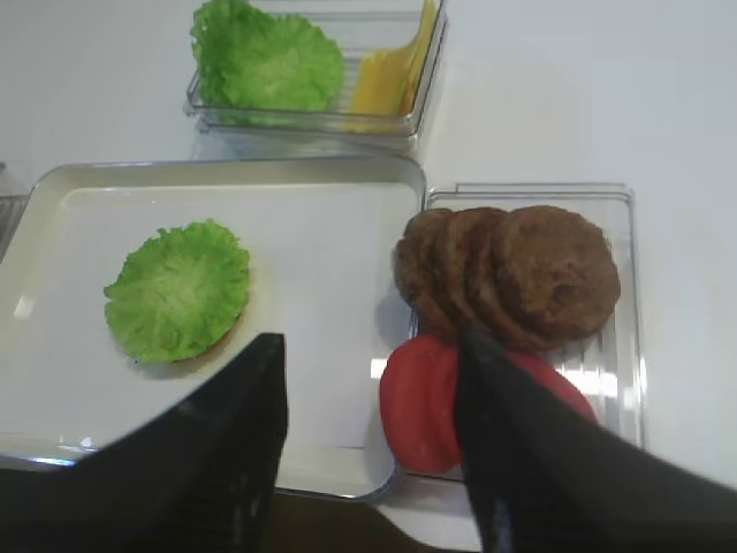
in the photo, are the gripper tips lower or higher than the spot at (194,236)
Lower
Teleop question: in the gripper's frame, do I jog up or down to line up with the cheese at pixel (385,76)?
Up
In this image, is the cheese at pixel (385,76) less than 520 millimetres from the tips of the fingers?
Yes
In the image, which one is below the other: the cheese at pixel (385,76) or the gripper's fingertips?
The gripper's fingertips
